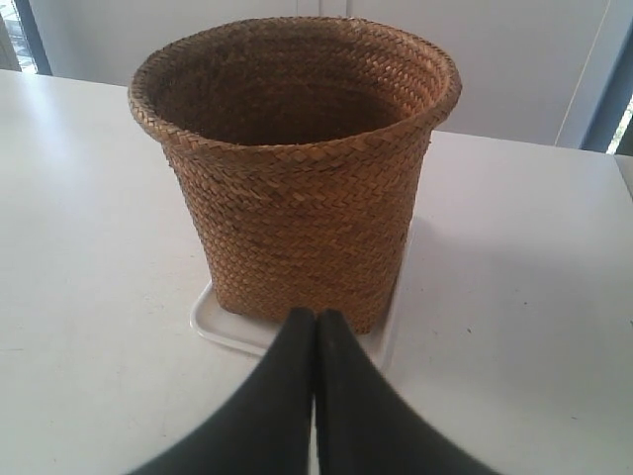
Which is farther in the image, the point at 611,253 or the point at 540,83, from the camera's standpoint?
the point at 540,83

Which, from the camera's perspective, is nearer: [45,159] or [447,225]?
[447,225]

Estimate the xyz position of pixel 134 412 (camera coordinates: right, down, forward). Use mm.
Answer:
(-153, 166, 417)

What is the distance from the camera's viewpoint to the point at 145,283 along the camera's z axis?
53.2cm

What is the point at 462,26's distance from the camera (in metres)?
0.954

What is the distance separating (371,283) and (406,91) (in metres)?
0.182

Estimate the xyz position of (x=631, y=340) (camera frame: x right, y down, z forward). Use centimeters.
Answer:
(30.3, 11.9, 47.1)

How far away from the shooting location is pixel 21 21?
120.5cm

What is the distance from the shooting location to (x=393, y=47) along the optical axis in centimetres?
45.6

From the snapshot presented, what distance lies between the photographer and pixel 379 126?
0.504 meters

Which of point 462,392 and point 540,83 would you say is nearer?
point 462,392

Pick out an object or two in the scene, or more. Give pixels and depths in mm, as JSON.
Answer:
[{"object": "basket", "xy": [298, 189], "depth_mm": 335}]

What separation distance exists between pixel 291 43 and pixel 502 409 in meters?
0.395

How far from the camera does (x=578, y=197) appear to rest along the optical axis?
25.55 inches

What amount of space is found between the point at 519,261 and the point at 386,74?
0.262 meters

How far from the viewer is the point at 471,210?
2.063 ft

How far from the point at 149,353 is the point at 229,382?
8.5 cm

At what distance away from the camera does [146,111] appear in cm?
34.0
